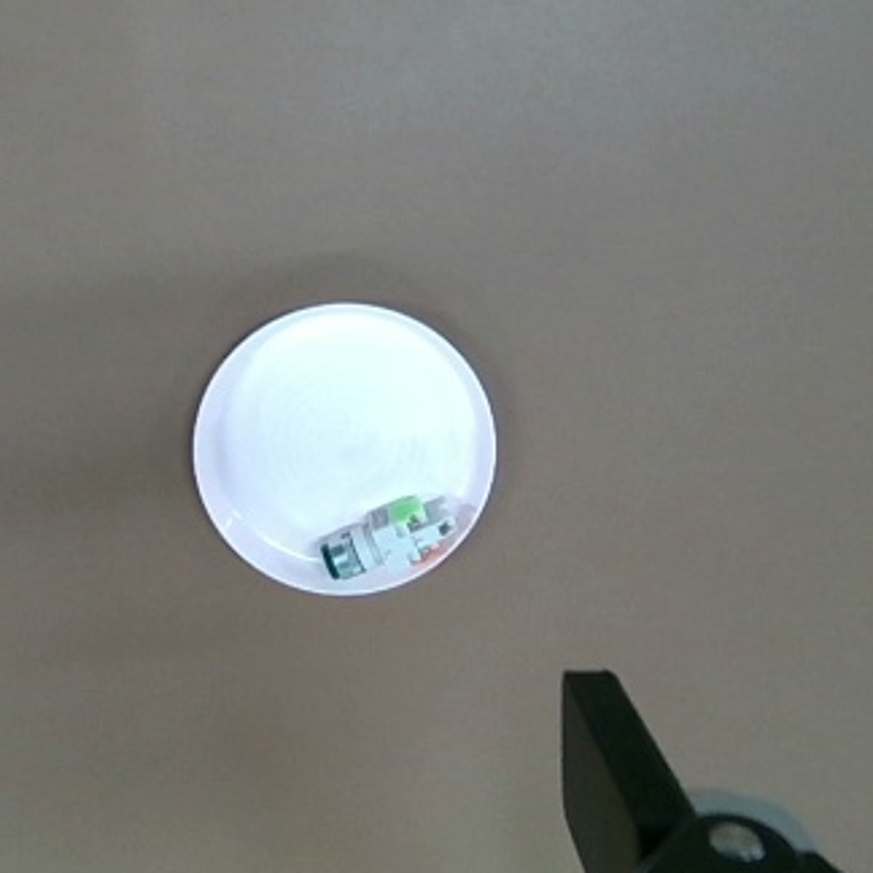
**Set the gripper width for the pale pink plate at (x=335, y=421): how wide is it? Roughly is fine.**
The physical width of the pale pink plate at (x=335, y=421) comes out to 186 mm.

